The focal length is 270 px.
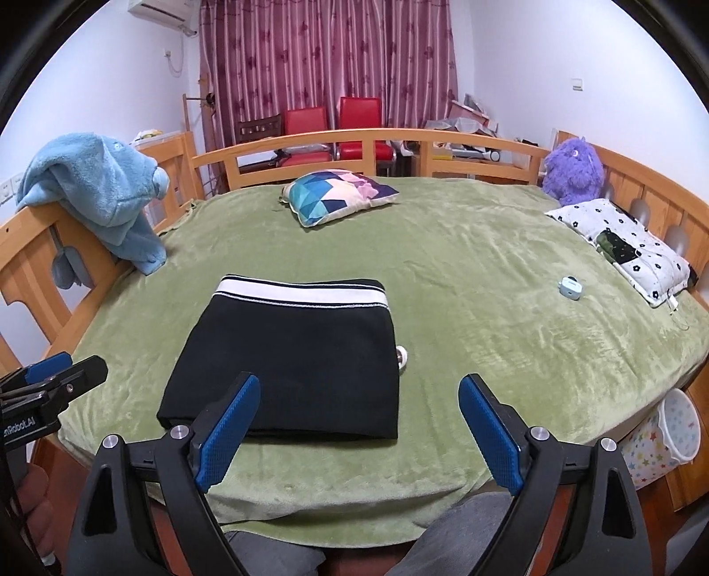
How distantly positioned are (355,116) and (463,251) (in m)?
1.915

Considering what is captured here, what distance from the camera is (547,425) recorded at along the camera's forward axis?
29.2 cm

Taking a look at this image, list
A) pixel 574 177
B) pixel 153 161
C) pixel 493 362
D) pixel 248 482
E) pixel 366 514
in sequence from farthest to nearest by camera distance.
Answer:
pixel 574 177, pixel 153 161, pixel 493 362, pixel 366 514, pixel 248 482

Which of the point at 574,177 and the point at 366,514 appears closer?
the point at 366,514

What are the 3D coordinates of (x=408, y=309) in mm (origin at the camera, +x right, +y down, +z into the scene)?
(90, 14, 501)

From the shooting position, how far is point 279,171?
113.8 centimetres

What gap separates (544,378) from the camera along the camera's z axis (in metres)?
0.352

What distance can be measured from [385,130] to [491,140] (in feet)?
1.771

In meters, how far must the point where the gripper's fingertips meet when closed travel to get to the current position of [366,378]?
0.210

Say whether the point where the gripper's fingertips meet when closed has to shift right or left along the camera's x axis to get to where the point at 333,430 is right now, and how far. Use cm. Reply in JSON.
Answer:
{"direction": "left", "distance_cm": 3.1}

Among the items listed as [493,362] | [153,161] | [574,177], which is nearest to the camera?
[493,362]

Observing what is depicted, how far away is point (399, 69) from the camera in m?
1.794

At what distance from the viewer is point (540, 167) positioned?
1.159 meters

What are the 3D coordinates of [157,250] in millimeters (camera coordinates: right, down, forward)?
(-646, -166, 688)

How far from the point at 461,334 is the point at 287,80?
2.541 metres

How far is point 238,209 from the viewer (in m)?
0.994

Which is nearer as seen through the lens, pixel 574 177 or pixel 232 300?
pixel 232 300

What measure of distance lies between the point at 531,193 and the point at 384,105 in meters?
1.653

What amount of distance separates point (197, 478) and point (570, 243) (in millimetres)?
1064

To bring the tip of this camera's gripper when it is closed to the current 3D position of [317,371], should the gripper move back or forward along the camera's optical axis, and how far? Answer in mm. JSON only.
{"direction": "forward", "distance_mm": 209}

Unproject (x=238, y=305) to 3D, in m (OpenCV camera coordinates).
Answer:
(-0.197, 0.005, 0.416)

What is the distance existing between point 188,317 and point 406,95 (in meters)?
2.552

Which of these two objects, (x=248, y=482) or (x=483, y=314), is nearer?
(x=248, y=482)

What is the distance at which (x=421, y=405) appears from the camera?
0.344m

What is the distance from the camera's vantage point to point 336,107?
1.955 meters

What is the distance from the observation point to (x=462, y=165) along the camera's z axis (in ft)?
3.848

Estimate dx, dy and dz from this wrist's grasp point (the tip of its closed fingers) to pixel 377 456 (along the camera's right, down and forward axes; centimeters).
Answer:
(2.1, 14.9, 16.3)
